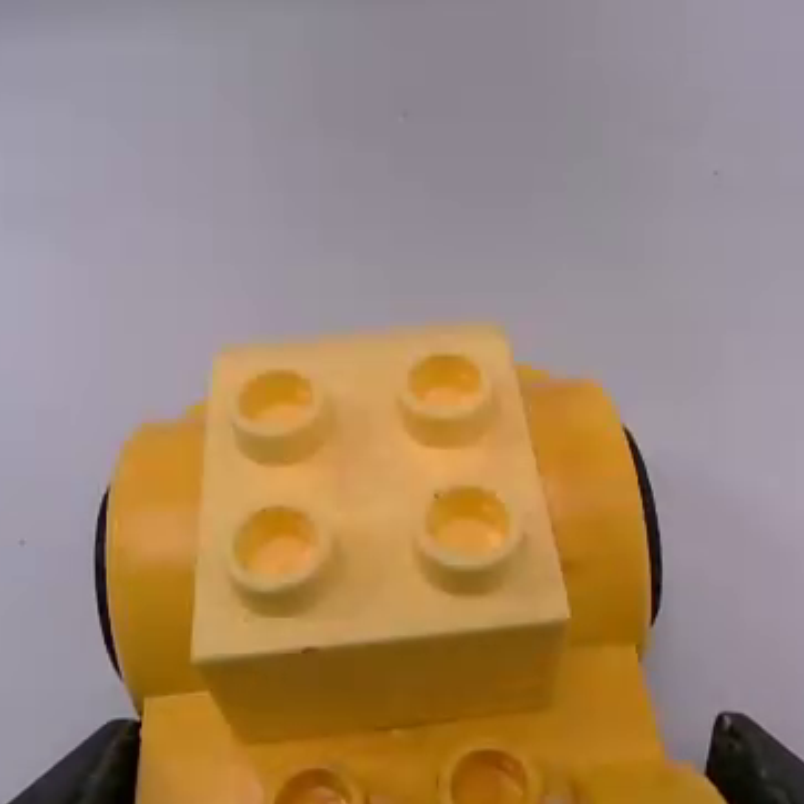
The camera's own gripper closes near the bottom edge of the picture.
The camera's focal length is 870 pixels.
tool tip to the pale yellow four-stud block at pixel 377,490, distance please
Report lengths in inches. Approx. 1.4 inches
